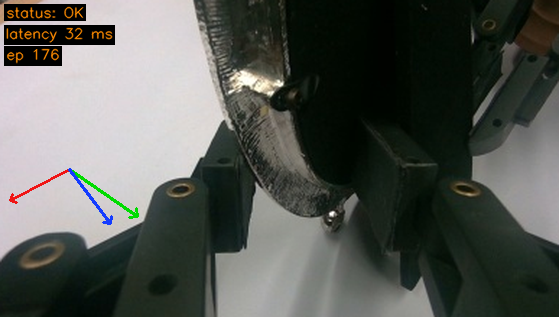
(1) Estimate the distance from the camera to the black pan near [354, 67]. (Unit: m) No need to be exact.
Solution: The camera is 0.10 metres from the black pan near [354, 67].
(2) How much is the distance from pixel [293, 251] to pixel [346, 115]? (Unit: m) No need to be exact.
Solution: It's about 0.07 metres.
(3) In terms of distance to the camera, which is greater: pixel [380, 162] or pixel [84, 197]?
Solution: That would be pixel [84, 197].
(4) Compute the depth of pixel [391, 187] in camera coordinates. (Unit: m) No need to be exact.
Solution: Maybe 0.08 metres.
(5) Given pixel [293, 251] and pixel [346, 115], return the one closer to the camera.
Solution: It's pixel [346, 115].
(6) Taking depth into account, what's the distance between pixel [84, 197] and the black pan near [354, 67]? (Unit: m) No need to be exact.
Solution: Around 0.16 metres, point to point.
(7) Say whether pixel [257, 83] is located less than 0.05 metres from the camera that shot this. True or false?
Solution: False.
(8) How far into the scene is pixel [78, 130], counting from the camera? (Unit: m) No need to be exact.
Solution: Roughly 0.20 metres.
